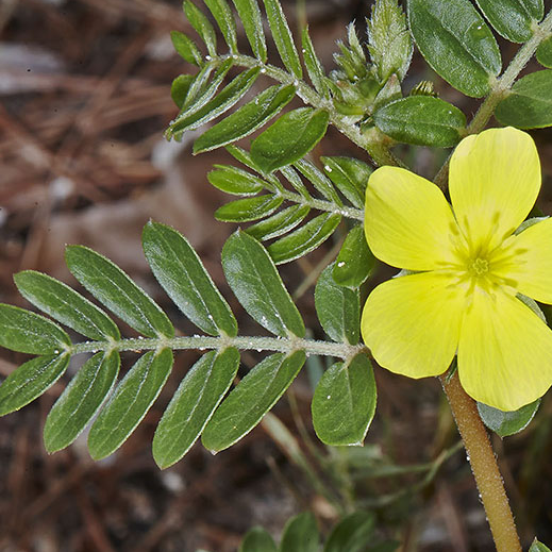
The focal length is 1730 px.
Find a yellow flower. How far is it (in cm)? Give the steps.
Position in the image: (480, 271)
Edges: (472, 136), (485, 402)
Apparent size = √((485 - 472)² + (402 - 136)²) = 266 px
Real size ≈ 2.0 cm
Distance = focal length × real size / apparent size = 1730 × 2.0 / 266 = 13.0 cm
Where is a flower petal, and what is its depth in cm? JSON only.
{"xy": [492, 185], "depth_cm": 12.9}
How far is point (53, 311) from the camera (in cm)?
14.4
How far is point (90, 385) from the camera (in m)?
0.142
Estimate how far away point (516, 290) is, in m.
0.132
